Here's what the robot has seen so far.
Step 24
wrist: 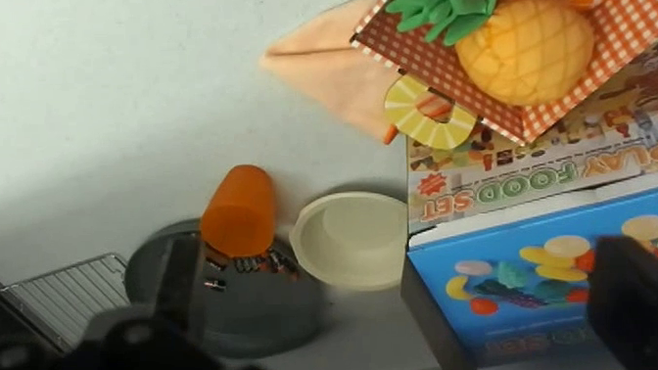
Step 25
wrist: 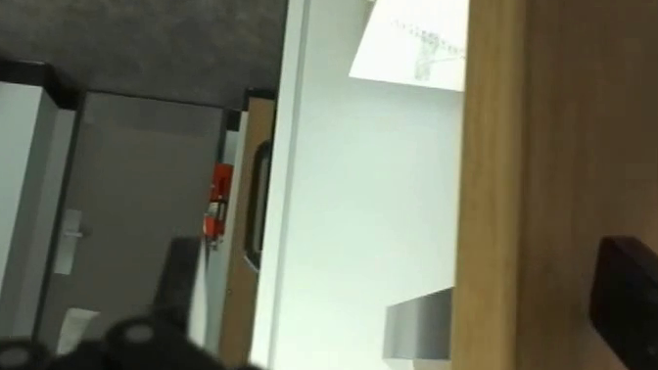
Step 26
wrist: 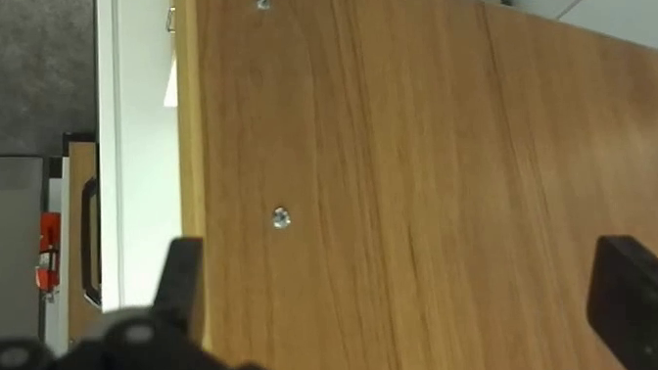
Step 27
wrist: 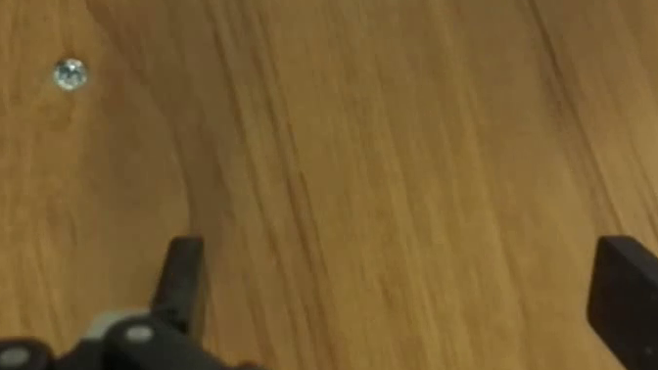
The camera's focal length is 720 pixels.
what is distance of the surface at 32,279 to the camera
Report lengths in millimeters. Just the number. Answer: 166
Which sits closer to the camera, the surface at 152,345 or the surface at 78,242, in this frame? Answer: surface at 152,345
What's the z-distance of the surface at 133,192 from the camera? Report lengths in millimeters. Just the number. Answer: 178
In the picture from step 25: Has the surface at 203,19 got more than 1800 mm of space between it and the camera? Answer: yes
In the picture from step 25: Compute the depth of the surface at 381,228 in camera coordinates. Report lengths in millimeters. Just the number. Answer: 1700
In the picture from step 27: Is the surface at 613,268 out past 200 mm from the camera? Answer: no
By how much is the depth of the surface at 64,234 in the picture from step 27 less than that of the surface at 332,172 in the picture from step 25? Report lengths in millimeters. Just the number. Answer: 1562
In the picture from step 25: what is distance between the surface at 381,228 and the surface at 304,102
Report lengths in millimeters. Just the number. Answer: 367
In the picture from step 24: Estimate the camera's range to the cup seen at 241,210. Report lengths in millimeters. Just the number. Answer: 739
